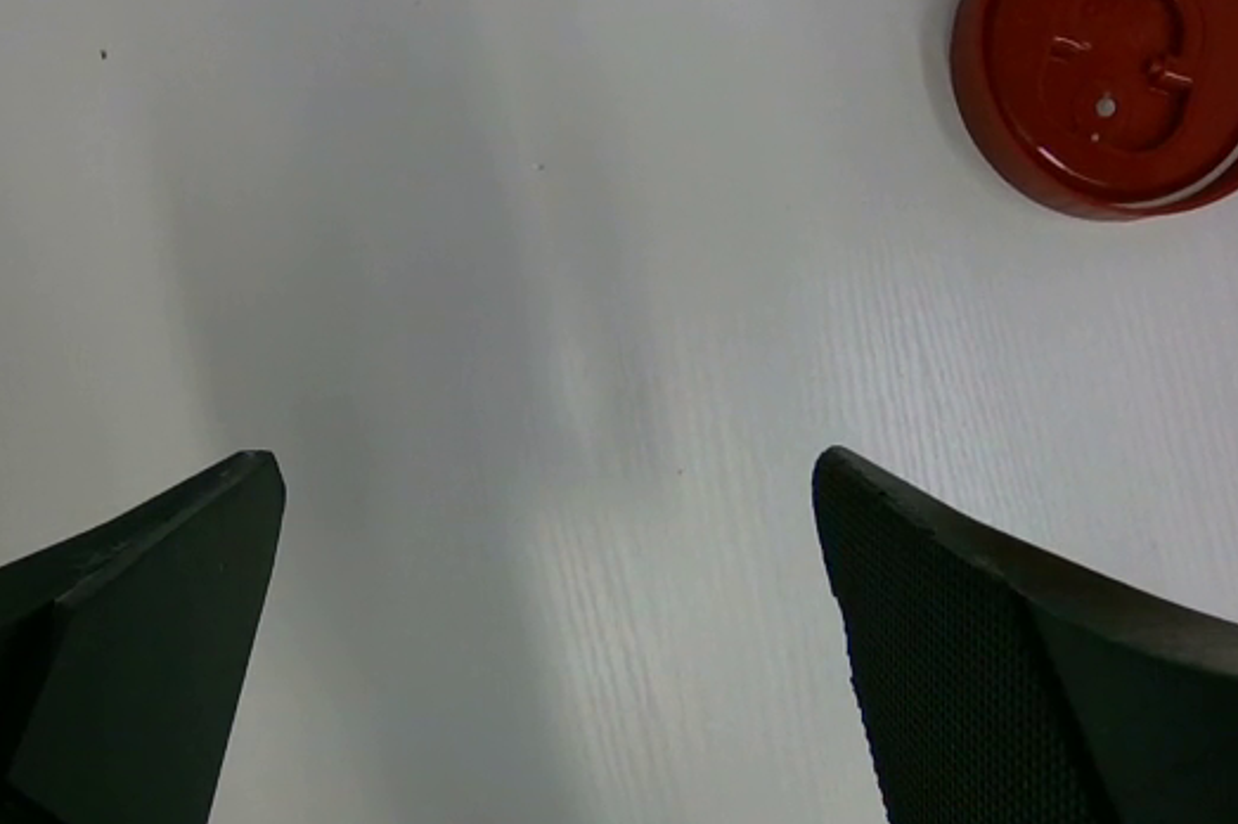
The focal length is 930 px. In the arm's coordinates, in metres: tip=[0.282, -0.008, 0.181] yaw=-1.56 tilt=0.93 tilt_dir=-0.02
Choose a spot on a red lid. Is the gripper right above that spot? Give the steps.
Red lid: at (1113, 39)
Going straight down, the gripper lands at: (530, 437)
Error right in the picture ≈ 0.201 m
Error up in the picture ≈ 0.135 m
Picture right, in the arm's axes = (cos(yaw), sin(yaw)) = (cos(-1.56), sin(-1.56)) = (0.011, -1.000)
Picture up, in the arm's axes = (-sin(yaw), cos(yaw)) = (1.000, 0.011)
Move = error right × picture right + error up × picture up = 0.201 × (0.011, -1.000) + 0.135 × (1.000, 0.011) = (0.137, -0.200) m
Goal = tip + move = (0.282, -0.008) + (0.137, -0.200) = (0.419, -0.208) m
Distance to move = √(0.137² + (-0.200)²) = 0.242 m
Lined up (within 0.02 m)? 0.242 ≥ 0.02, so no
